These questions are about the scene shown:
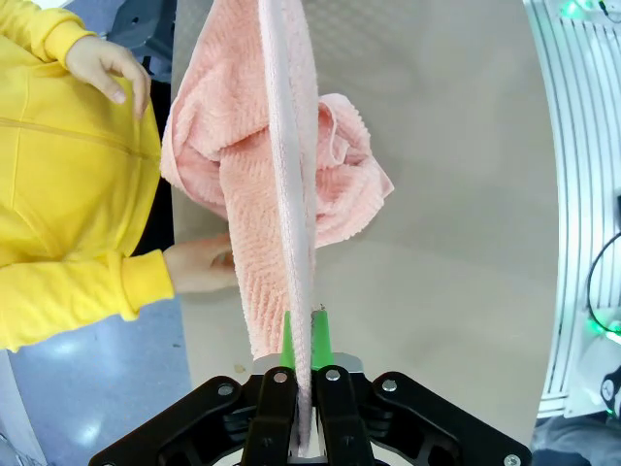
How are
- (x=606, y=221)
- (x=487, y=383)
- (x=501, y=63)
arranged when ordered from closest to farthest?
(x=501, y=63), (x=487, y=383), (x=606, y=221)

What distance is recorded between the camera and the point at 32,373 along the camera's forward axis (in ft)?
6.658

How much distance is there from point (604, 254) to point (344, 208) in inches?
21.76

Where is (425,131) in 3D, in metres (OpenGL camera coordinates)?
(0.159, 0.147, -0.452)

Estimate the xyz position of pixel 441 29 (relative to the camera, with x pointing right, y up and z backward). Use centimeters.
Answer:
(19.2, 30.7, -42.9)

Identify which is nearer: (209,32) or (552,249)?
(209,32)

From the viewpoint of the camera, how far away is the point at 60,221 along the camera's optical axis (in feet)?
1.296

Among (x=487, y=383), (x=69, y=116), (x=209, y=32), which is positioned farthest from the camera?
(x=487, y=383)

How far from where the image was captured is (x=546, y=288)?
426 mm

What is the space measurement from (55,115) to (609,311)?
39.27 inches

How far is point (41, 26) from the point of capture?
0.320m

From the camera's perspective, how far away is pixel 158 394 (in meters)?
1.700

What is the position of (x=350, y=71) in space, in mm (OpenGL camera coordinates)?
(59, 241, -467)

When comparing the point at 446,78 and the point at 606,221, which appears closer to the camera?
the point at 446,78

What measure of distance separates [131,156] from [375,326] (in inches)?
17.96

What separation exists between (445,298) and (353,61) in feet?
1.192

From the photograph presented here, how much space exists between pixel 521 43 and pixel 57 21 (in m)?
0.668

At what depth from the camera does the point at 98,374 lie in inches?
71.36

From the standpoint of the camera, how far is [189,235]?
54.9cm

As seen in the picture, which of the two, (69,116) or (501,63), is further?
(501,63)

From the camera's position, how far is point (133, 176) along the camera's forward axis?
1.691 ft

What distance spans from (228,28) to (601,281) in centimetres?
75.3

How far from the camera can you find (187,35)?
20.67 inches
